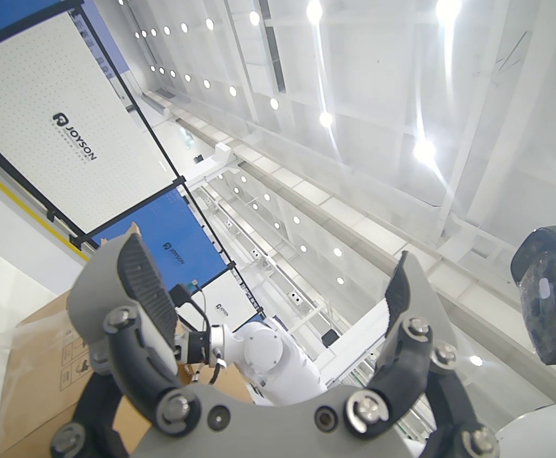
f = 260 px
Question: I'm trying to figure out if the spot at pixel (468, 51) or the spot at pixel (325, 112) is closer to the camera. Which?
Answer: spot at pixel (468, 51)

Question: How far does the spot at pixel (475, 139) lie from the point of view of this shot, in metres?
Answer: 4.70

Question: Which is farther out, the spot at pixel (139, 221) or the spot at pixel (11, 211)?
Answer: spot at pixel (139, 221)

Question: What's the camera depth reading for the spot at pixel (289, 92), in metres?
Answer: 7.49

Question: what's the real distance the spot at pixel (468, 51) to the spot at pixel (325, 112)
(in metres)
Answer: 3.45

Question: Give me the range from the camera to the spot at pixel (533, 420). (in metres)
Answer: 0.28

